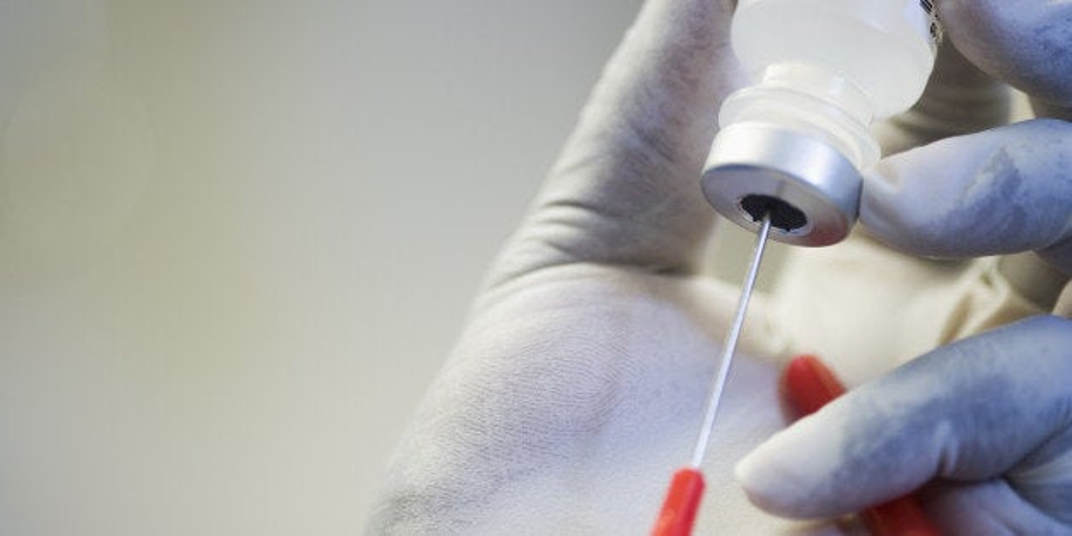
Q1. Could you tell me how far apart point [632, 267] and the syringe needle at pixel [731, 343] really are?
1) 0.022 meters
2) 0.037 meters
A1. 2

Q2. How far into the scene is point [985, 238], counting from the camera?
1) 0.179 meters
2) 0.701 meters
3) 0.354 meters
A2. 1

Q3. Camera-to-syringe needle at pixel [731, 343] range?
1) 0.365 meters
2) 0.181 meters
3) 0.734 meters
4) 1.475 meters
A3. 2

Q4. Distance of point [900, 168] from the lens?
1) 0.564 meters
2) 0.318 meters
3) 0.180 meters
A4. 3

